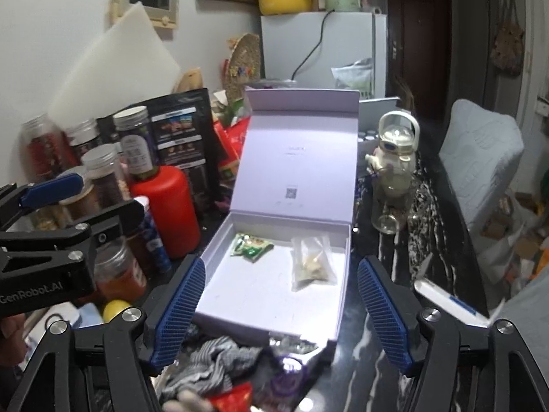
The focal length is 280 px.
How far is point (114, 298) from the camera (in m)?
0.34
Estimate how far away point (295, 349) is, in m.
0.27
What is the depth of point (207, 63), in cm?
84.1
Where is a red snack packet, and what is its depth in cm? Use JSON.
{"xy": [234, 405], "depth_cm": 22.0}
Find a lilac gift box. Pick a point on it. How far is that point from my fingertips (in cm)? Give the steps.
Where the fingertips would meet: at (284, 260), depth ≈ 12.9 cm
Lilac gift box: at (298, 163), depth ≈ 50.7 cm
Forward = object depth - fingertip depth = 50.7 - 12.9 = 37.8 cm
Right of the fingertips ≈ 3.0 cm
Down from the fingertips ≈ -7.6 cm
Total distance = sqrt(forward^2 + right^2 + down^2) = sqrt(37.8^2 + 3.0^2 + (-7.6)^2) = 38.7 cm
